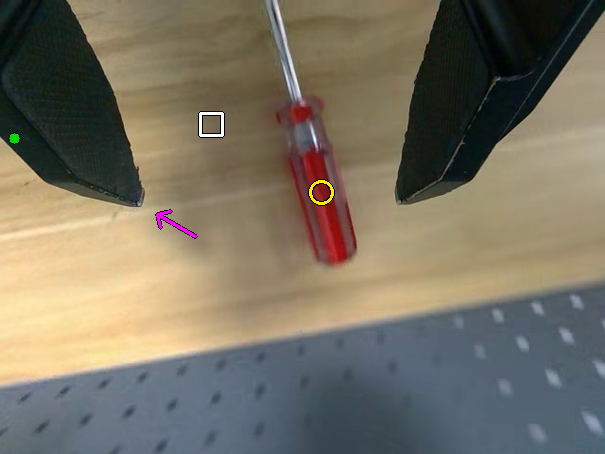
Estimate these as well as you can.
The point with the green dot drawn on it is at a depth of 65 millimetres.
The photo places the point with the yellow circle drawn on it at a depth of 174 millimetres.
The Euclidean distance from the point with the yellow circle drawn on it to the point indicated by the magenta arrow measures 88 millimetres.
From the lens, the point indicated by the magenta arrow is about 195 millimetres away.
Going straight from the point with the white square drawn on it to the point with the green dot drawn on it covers 117 millimetres.
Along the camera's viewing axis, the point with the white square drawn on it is 178 millimetres out.
